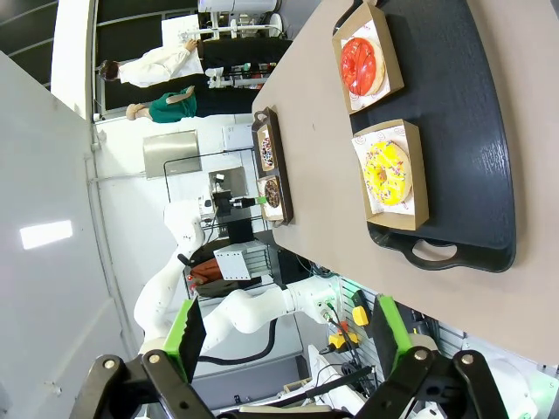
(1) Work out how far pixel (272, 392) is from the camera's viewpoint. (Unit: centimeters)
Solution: 450 cm
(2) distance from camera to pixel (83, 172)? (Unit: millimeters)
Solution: 3599 mm
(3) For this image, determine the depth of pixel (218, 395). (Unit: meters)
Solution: 4.34 m
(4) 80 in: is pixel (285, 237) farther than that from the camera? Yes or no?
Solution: no
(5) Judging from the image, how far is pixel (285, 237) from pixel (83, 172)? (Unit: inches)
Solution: 144 in
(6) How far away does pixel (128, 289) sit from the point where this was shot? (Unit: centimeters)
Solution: 414 cm
